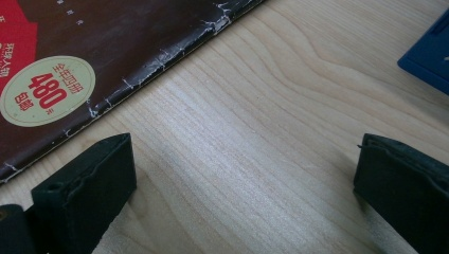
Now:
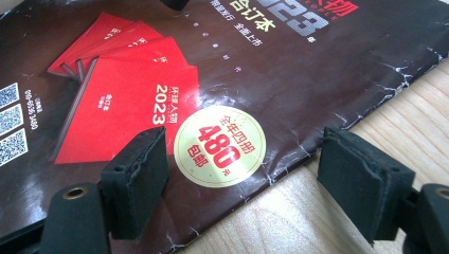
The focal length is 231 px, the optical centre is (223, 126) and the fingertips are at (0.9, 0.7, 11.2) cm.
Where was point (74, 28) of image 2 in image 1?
out of view
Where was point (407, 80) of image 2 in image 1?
[225, 14]
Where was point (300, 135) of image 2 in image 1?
[126, 72]
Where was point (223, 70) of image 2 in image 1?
[66, 24]
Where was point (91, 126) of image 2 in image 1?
out of view
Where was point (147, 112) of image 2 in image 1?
out of view
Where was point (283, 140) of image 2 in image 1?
[111, 77]
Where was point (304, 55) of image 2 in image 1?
[146, 3]
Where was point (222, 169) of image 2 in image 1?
[46, 109]
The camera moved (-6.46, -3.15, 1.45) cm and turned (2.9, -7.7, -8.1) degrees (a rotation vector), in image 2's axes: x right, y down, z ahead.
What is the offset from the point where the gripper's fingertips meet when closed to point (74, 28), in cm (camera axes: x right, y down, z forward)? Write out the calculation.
In image 1: out of view, so can't triangulate
Depth by eye: about 15.9 cm
Right of the camera: about -10.4 cm
Down from the camera: about -6.9 cm
Offset = (right, down, depth) - fingertips = (-10.4, -6.9, 15.9) - (0.9, 0.7, 11.2) = (-11.3, -7.6, 4.7) cm
Would the fingertips close on that exact spot? no
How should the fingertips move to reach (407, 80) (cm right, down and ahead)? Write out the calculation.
In image 1: (225, 14)
Lens distortion: small
Corrected for the turn = (225, 14) rotated by (-2.9, 7.7, 8.1) degrees = (271, 30)
Disparity in x = 271 - 407 = -136 px
Pixels from centre = 271 - 223 = 48 px
Depth = (focal length * move right - pixels from centre * move ahead) / disparity = (231 * (-6.46) - 48 * 1.45) / (-136) = (-1492.26 - 69.6) / (-136) = -1561.86 / (-136) = 11.5 cm
Right of the camera = (x - centre x) * depth / focal length = (407 - 223) * 11.5 / 231 = 9.2 cm
Down from the camera = (y - centre y) * depth / focal length = (80 - 126) * 11.5 / 231 = -2.3 cm
Offset = (right, down, depth) - fingertips = (9.2, -2.3, 11.5) - (0.9, 0.7, 11.2) = (8.3, -3.0, 0.3) cm
Would the fingertips close on that exact spot? no
